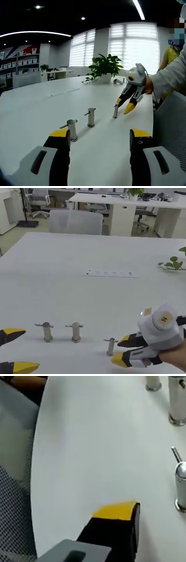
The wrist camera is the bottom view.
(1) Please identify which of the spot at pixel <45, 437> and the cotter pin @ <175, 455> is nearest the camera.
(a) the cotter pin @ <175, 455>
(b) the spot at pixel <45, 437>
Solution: a
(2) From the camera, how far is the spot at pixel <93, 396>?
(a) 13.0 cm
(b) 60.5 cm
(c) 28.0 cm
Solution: c
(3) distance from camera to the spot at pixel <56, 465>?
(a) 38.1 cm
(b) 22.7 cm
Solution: b
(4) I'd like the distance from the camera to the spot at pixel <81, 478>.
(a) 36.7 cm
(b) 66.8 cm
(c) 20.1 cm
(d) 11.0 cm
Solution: c
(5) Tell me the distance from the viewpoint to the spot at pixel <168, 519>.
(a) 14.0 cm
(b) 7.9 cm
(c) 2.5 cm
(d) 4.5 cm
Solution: a
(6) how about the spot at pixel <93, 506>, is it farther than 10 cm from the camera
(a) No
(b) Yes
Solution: b
